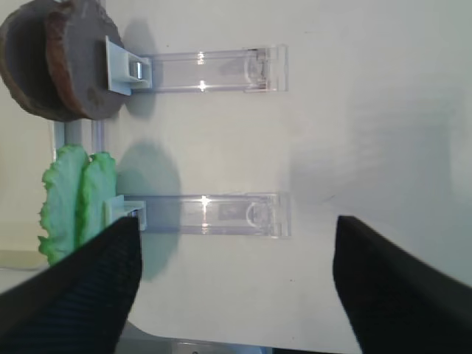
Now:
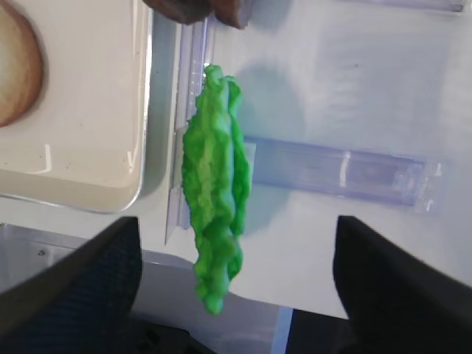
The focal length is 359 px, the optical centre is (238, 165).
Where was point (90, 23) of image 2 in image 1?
[22, 129]
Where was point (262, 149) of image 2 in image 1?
[149, 204]
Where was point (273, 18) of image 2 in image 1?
[145, 110]
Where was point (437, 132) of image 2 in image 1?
[272, 175]
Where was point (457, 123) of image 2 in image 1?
[285, 167]
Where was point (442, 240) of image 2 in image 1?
[298, 261]
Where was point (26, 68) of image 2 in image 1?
out of view
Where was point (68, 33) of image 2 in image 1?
[8, 138]
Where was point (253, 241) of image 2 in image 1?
[154, 282]
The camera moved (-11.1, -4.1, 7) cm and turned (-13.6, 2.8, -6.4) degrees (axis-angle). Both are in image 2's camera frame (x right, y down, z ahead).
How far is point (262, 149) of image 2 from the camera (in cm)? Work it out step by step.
Same point in image 1: (149, 204)
Lens distortion: small
Corrected for the turn = (149, 204) rotated by (13.6, -2.8, 6.4) degrees = (130, 107)
Disparity in x = 130 - 262 = -132 px
Pixels from centre = 130 - 238 = -108 px
Depth = (focal length * move right - pixels from centre * move ahead) / disparity = (359 * (-11.1) - (-108) * 7) / (-132) = (-3984.9 - (-756)) / (-132) = -3228.9 / (-132) = 24.5 cm
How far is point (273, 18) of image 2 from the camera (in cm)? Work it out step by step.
Same point in image 1: (145, 110)
Lens distortion: small
Corrected for the turn = (145, 110) rotated by (13.6, -2.8, 6.4) degrees = (131, 4)
Disparity in x = 131 - 273 = -142 px
Pixels from centre = 131 - 238 = -107 px
Depth = (focal length * move right - pixels from centre * move ahead) / disparity = (359 * (-11.1) - (-107) * 7) / (-142) = (-3984.9 - (-749)) / (-142) = -3235.9 / (-142) = 22.8 cm
